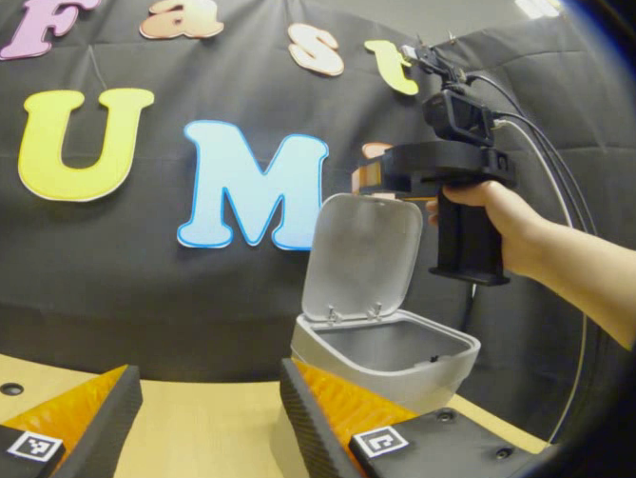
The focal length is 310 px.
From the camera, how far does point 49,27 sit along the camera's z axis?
0.435 m

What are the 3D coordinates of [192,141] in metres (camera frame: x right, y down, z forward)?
(-0.294, -0.277, 0.665)

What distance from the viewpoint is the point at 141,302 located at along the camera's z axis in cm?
58.8

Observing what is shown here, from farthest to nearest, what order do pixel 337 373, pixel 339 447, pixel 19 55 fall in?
pixel 19 55 > pixel 337 373 > pixel 339 447

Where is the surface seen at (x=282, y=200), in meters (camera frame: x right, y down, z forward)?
(-0.088, -0.112, 0.774)

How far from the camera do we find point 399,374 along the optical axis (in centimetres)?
29.5

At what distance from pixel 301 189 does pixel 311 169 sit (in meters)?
0.076

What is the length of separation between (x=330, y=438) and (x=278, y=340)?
2.319 ft

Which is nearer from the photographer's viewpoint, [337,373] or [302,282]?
[337,373]

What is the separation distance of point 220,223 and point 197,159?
187 mm

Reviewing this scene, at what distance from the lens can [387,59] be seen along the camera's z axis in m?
1.052

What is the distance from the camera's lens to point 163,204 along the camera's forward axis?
0.615 metres

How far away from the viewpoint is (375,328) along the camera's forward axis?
51.3cm

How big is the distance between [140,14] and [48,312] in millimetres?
1059

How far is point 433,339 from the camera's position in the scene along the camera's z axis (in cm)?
44.7

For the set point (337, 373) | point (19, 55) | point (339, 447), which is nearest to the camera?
point (339, 447)

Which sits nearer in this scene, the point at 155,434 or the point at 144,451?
the point at 144,451

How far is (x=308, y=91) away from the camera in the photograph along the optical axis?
0.856m

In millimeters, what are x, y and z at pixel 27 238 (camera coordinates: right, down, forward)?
(-640, 3, 449)

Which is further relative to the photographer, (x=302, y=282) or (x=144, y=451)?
(x=302, y=282)

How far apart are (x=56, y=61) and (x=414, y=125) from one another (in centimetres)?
123.6

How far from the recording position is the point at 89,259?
0.530m

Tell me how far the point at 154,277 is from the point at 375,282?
0.473 metres
